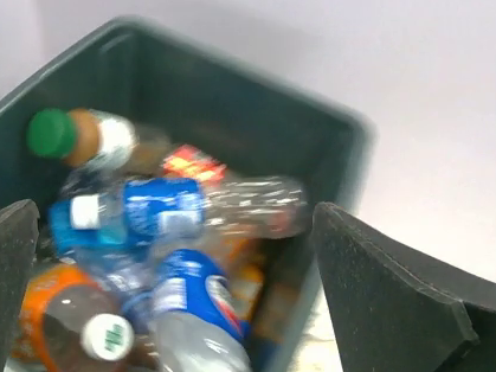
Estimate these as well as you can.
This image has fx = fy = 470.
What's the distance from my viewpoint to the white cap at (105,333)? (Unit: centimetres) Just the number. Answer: 31.9
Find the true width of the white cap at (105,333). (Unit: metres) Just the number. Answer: 0.036
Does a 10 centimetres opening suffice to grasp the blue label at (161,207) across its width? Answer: yes
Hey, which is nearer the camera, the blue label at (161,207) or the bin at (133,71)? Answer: blue label
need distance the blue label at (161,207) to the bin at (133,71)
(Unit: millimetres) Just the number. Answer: 163
